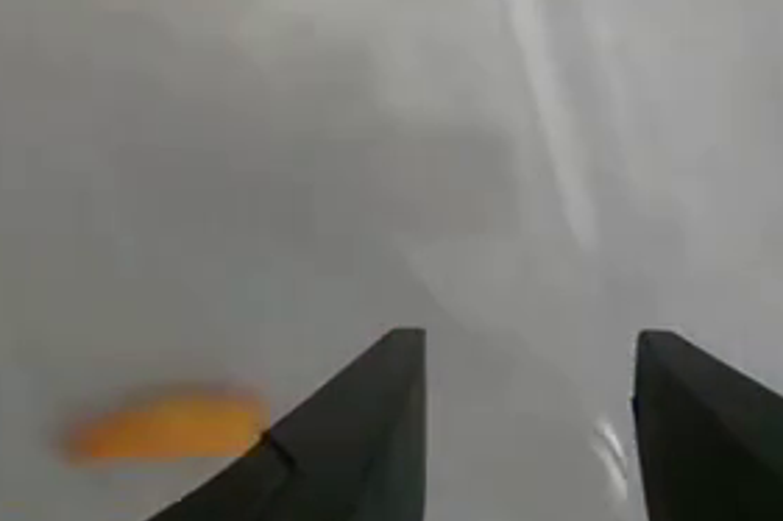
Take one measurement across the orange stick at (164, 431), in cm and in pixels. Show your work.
True size ≈ 2.0 cm
Opposite edges: (164, 388), (164, 461)
Apparent size = 461 − 388 = 73 px
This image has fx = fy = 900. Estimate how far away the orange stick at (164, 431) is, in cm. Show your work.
Depth = focal length × true size ÷ apparent size = 900 × 2.0 ÷ 73 = 24.7 cm
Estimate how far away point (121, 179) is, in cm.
23.6
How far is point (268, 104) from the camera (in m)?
0.24
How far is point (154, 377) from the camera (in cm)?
24.4
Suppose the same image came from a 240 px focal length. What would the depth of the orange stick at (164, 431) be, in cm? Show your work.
Depth = focal length × true size ÷ apparent size = 240 × 2.0 ÷ 73 = 6.6 cm
